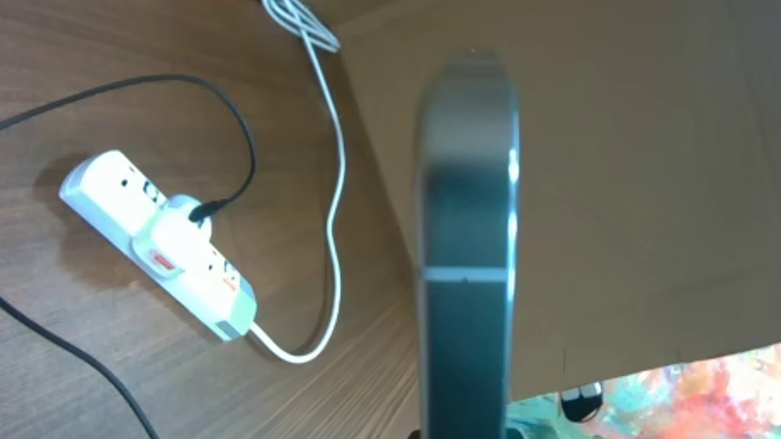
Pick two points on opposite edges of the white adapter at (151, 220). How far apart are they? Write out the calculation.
Physical span ≈ 20.4 cm
Edges: (84, 162), (255, 310)
Span in the image = √((255 − 84)² + (310 − 162)²) = 226 px
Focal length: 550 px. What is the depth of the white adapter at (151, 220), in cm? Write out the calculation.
Depth = focal length × physical span / span in the image = 550 × 20.4 / 226 = 49.6 cm
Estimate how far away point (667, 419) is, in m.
2.44
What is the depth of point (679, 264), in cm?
96.2
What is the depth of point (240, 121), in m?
0.67
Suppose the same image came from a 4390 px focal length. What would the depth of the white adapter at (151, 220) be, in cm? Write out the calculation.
Depth = focal length × physical span / span in the image = 4390 × 20.4 / 226 = 396.3 cm
